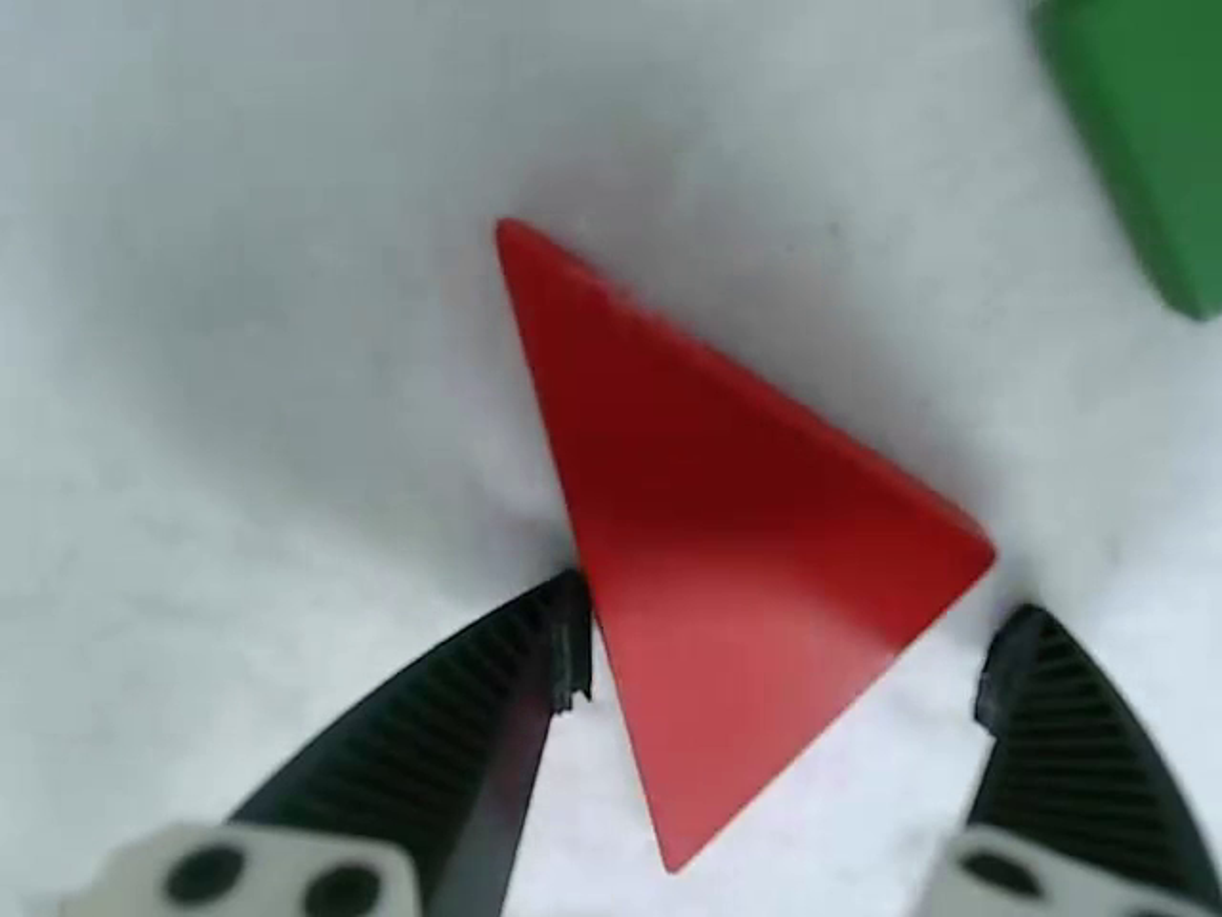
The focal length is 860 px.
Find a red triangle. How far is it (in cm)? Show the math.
Pixel: (726, 516)
Endpoints: (579, 548), (892, 462)
Size in pixels = sqrt((892 - 579)^2 + (548 - 462)^2) = 325 px
Actual size ≈ 4.1 cm
Depth = focal length * actual size / size in pixels = 860 * 4.1 / 325 = 10.8 cm
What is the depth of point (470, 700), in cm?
9.9
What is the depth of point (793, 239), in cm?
9.7
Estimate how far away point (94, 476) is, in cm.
11.5
